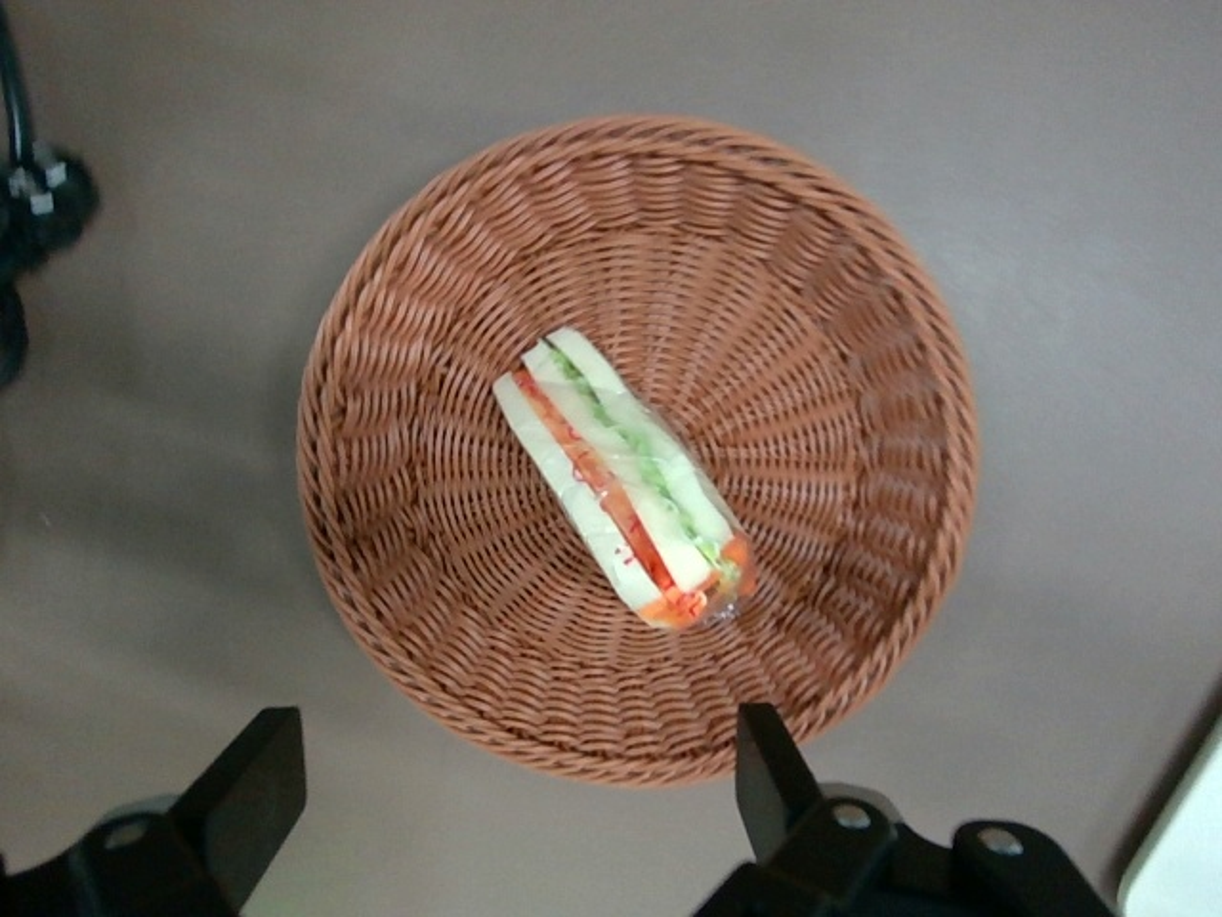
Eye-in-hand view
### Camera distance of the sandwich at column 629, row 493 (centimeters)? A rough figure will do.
Somewhere near 27 centimeters.

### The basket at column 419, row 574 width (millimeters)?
I'd estimate 289 millimeters.

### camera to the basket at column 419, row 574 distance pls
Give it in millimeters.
363 millimeters or so.

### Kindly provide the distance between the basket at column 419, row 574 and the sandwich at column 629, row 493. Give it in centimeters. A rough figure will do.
Somewhere around 15 centimeters.

